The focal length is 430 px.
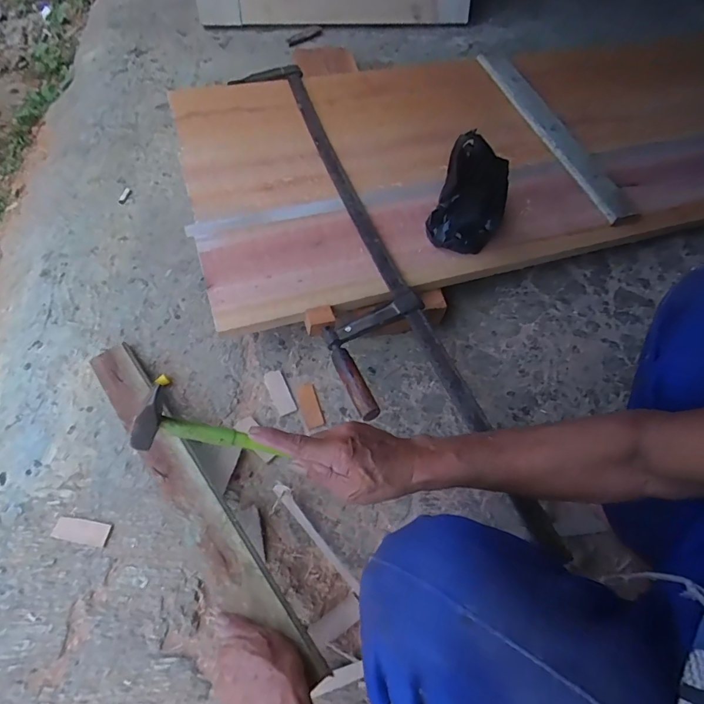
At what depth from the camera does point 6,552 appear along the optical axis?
58.4 cm

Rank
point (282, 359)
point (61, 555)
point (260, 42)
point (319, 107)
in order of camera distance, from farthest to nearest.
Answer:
point (260, 42) > point (319, 107) > point (282, 359) > point (61, 555)

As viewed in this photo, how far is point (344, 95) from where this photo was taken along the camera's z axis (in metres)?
0.971

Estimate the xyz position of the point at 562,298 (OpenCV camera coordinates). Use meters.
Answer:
(0.409, -0.104, 0.840)

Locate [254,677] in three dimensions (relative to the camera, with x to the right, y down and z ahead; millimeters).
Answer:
(-91, 302, 402)

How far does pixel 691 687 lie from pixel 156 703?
1.814 feet

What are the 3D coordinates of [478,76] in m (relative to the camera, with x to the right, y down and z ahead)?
(0.297, -0.645, 1.012)

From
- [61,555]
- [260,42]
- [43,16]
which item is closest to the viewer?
[61,555]

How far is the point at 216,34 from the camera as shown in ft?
3.992

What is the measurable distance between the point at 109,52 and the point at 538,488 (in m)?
1.423

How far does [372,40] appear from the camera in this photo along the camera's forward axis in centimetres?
122.6

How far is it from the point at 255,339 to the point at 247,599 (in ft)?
1.352

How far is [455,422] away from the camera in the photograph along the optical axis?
705 mm

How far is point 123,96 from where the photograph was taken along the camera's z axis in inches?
41.43

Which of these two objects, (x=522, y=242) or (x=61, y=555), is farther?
(x=522, y=242)

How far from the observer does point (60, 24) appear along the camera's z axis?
1.449m

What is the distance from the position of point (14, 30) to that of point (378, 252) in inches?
63.83

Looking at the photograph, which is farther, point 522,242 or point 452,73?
point 452,73

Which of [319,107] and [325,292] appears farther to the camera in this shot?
[319,107]

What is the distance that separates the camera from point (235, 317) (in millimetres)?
658

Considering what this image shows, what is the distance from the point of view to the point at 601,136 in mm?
1063

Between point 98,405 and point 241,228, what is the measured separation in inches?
14.70

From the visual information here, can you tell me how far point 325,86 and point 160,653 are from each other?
1.093 m
